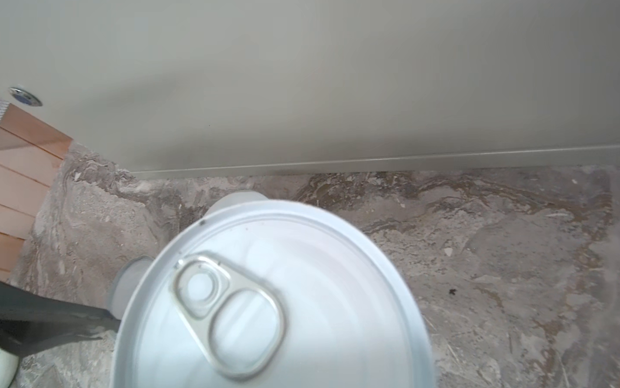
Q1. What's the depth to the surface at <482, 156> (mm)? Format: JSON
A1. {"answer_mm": 230}

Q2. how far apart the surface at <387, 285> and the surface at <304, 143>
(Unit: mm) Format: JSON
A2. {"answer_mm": 191}

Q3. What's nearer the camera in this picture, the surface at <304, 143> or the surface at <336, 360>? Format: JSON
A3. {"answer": "surface at <336, 360>"}

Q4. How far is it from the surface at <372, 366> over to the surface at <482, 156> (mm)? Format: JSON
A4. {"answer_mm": 203}

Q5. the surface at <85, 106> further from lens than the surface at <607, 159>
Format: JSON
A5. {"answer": true}

